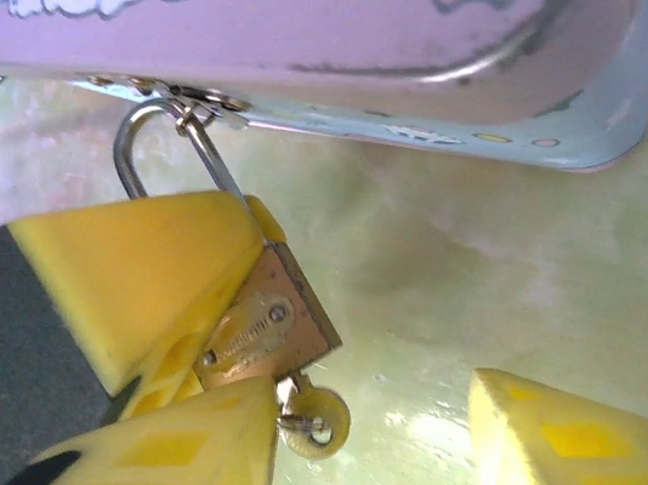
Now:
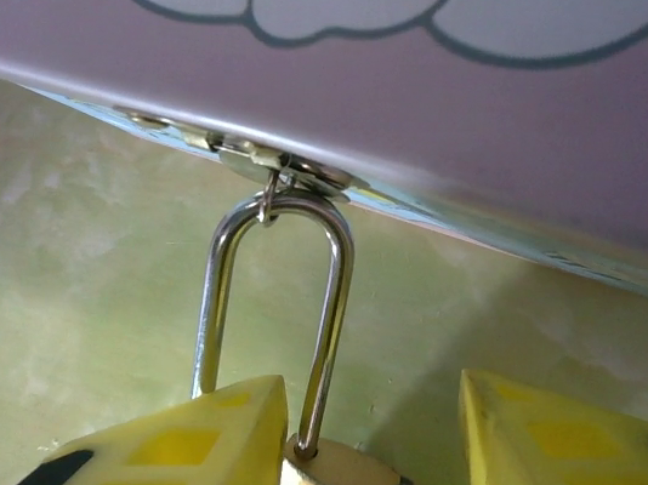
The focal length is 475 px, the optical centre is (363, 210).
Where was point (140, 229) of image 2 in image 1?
[189, 181]
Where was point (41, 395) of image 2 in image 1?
hidden
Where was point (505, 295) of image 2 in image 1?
[408, 199]
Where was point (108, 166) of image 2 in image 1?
[169, 139]
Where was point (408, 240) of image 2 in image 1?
[344, 165]
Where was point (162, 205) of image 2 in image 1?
[200, 161]
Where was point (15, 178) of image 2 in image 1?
hidden
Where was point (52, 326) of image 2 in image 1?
hidden
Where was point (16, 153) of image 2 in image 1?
hidden
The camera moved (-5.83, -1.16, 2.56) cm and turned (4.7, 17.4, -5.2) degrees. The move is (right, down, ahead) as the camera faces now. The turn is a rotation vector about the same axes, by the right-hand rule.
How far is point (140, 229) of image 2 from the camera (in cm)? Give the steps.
Match in image 1: (189, 181)
Lens distortion: small
With the camera's turn undone = (189, 181) rotated by (-4.7, -17.4, 5.2) degrees = (2, 193)
Shift in x = 2 − 140 = -138 px
Pixels from centre = 2 − 363 = -361 px
Depth = (focal length × move right − pixels from centre × move ahead) ÷ shift = (475 × (-5.83) − (-361) × 2.56) ÷ (-138) = (-2769.25 − (-924.16)) ÷ (-138) = -1845.09 ÷ (-138) = 13.4 cm
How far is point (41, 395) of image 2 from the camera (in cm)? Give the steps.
Match in image 1: hidden, so can't triangulate
Estimated depth ≈ 13.4 cm
